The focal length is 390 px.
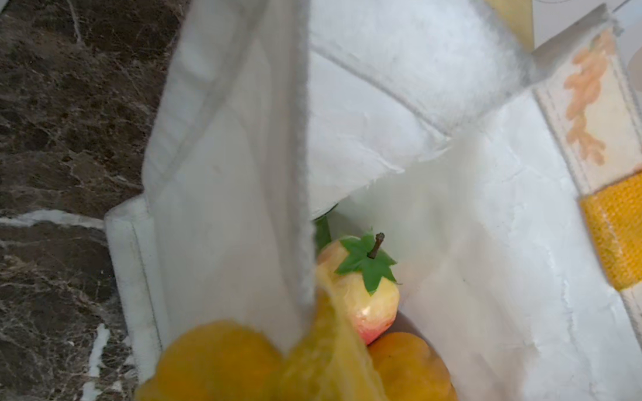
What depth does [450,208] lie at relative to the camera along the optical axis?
19.1 centimetres

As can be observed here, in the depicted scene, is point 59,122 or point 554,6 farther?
point 554,6

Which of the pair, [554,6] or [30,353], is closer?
[30,353]

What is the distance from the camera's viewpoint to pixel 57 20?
29.1 cm

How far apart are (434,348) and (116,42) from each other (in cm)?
28.6

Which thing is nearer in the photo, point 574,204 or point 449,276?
point 574,204

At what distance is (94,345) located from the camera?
0.241 m

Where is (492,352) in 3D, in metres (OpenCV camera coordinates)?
(0.093, 0.077, 0.197)

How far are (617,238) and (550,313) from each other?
0.047 metres

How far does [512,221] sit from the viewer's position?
16.5cm

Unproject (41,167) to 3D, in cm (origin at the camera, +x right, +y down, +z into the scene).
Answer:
(-16.0, -1.7, 26.1)

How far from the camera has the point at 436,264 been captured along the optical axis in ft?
0.687

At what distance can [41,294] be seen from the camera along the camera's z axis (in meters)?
0.241

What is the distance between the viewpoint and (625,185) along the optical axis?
131 mm

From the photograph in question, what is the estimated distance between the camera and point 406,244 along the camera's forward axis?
0.222 m

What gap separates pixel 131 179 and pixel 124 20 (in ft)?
0.368

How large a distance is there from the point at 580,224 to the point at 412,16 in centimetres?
11.0

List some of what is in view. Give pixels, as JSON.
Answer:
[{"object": "yellow handle", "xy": [316, 382]}]
